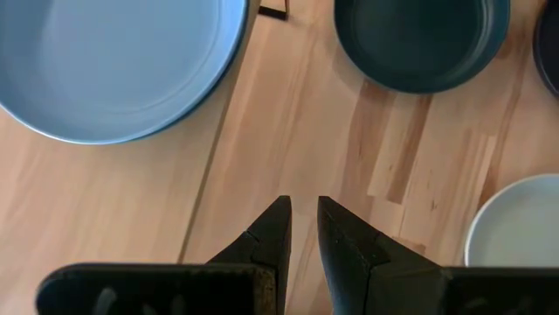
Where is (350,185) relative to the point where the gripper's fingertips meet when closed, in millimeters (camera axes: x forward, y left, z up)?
(245, -77, -13)

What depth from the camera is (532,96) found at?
1.124 ft

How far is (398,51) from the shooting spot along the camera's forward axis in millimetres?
345

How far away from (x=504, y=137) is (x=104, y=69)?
429mm

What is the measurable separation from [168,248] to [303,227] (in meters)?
0.182

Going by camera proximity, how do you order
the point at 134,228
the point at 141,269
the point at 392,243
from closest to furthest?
the point at 141,269, the point at 392,243, the point at 134,228

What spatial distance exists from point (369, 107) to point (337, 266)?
308mm

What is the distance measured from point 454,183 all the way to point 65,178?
40.6 cm

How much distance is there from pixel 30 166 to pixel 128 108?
10.6cm

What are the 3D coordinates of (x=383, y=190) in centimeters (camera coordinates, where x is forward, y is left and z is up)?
(35.2, -12.8, -3.8)

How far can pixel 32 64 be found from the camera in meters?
0.203

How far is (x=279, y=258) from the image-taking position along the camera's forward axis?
0.202ft

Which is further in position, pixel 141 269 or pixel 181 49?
pixel 181 49

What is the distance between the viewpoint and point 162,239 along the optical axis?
0.217 metres

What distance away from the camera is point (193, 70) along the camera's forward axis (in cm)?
20.2

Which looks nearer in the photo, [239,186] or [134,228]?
[134,228]

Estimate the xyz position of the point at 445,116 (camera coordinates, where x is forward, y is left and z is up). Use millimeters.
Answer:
(349, -204, 54)

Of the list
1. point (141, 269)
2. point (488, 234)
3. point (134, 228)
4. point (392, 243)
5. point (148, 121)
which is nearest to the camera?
point (141, 269)

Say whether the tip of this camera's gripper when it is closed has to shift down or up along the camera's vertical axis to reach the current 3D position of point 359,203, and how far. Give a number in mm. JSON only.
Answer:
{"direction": "down", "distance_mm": 35}

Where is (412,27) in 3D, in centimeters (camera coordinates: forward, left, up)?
(34.6, -16.2, 16.3)

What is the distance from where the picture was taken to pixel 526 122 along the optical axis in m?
0.342

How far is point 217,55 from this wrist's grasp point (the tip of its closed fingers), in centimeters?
13.7

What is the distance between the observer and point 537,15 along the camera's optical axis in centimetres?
34.5

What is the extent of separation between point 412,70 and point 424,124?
0.068 m

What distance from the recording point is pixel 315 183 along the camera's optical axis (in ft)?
1.174

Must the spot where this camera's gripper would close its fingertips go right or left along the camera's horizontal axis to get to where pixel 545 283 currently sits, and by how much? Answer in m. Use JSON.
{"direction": "right", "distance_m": 0.024}

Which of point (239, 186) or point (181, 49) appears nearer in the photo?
point (181, 49)
